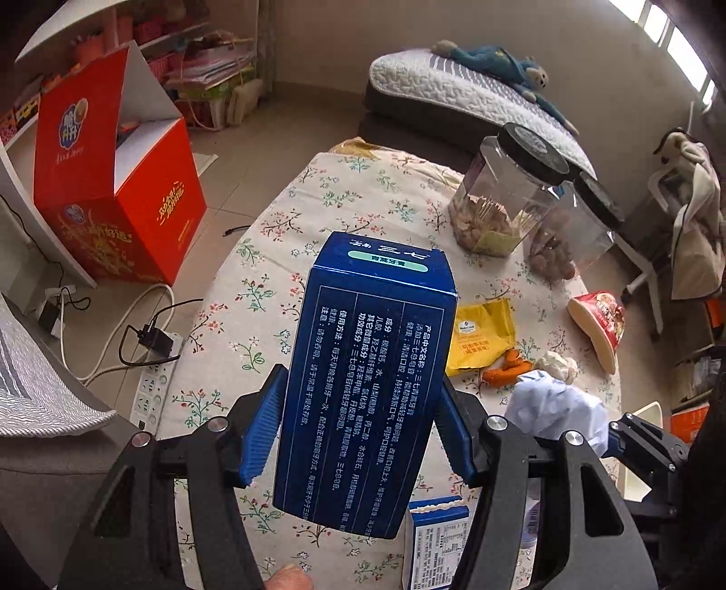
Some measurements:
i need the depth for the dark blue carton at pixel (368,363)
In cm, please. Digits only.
9.4
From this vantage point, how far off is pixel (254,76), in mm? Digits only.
777
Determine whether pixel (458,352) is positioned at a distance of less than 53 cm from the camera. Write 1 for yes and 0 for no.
1
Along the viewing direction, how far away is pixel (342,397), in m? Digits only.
0.093
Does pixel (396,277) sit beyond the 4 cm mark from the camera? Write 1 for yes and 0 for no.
1
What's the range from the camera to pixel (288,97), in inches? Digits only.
38.5
